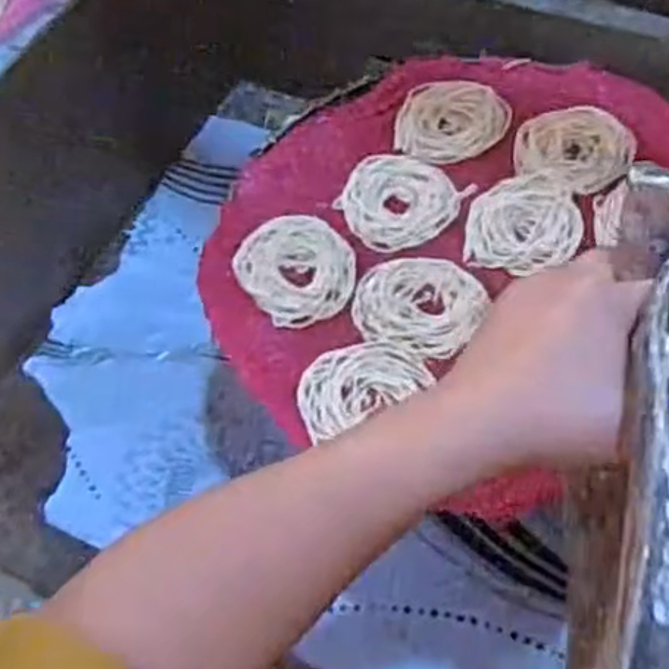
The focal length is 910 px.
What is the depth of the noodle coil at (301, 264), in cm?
57.8
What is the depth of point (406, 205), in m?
0.605
